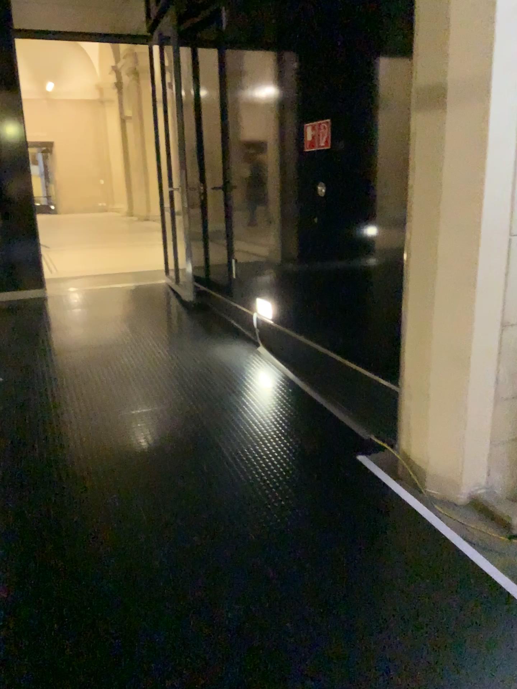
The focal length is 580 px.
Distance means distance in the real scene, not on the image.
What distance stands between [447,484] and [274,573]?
1.05 meters

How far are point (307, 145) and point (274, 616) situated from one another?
2.59 meters

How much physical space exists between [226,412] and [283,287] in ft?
3.76

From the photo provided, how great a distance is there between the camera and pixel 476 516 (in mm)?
2615

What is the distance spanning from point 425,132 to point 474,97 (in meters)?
0.23

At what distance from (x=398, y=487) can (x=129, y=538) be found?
122 centimetres

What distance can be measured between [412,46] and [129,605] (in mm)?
2440

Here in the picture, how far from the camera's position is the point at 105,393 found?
3641 mm

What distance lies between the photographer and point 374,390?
3131mm

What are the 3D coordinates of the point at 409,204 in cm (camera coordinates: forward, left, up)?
(258, -68, 59)

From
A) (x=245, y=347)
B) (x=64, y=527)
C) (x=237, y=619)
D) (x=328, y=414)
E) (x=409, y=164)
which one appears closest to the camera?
(x=237, y=619)

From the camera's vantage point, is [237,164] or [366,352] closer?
[366,352]

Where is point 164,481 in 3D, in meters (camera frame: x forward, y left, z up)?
(2.70, 0.44, -0.68)

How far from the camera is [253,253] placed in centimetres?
471

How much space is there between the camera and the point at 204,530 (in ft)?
7.75

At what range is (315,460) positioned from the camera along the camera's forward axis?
2.88 meters

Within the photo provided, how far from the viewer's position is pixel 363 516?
8.00ft

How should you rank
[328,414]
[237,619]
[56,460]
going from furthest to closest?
[328,414], [56,460], [237,619]

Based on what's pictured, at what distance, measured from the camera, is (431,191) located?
97.3 inches

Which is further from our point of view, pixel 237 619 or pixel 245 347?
pixel 245 347

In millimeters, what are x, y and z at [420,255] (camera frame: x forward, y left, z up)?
(2580, -729, 364)

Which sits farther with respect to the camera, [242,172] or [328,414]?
[242,172]

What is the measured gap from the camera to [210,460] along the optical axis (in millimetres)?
2883
